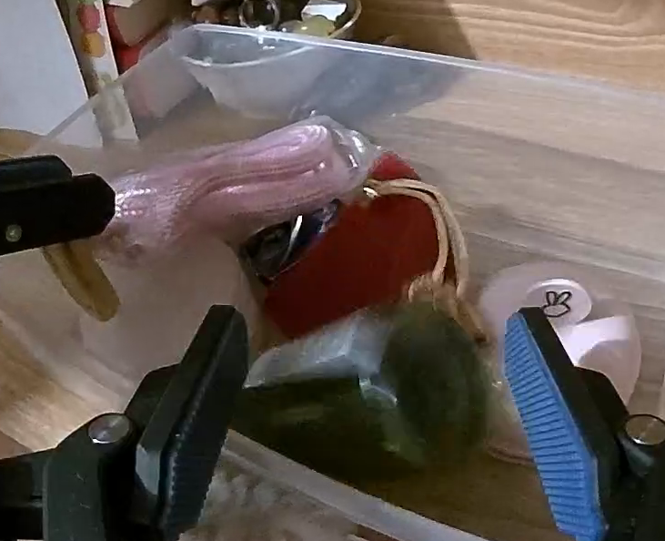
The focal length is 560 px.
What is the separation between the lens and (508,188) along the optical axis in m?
0.225

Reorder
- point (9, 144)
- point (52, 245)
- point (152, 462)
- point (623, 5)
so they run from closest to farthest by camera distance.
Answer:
1. point (152, 462)
2. point (52, 245)
3. point (623, 5)
4. point (9, 144)

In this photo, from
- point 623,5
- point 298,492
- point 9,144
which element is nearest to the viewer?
point 298,492

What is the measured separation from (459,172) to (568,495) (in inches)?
6.87

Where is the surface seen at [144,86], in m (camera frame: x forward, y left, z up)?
(0.228, 0.084, 0.078)

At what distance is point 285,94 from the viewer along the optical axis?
0.817ft

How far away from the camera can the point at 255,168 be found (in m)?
0.192

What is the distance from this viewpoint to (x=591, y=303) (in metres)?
0.145

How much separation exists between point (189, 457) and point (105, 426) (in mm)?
14

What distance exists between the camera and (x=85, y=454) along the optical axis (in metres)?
0.074

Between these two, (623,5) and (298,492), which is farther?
(623,5)

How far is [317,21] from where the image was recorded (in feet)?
0.863

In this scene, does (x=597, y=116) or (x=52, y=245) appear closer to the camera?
(x=52, y=245)

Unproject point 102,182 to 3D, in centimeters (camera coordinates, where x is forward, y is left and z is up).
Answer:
(15.5, 6.8, 2.4)

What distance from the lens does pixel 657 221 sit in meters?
0.197

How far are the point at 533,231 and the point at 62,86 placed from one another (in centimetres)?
27.0

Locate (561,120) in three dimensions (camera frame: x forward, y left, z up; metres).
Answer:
(0.186, -0.083, 0.053)

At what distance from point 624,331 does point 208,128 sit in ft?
0.689

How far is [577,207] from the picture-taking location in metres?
0.214

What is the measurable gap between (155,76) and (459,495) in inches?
8.18

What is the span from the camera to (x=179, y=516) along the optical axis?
7.4 cm

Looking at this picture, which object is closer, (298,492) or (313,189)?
(298,492)

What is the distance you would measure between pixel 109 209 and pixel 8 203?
0.035m
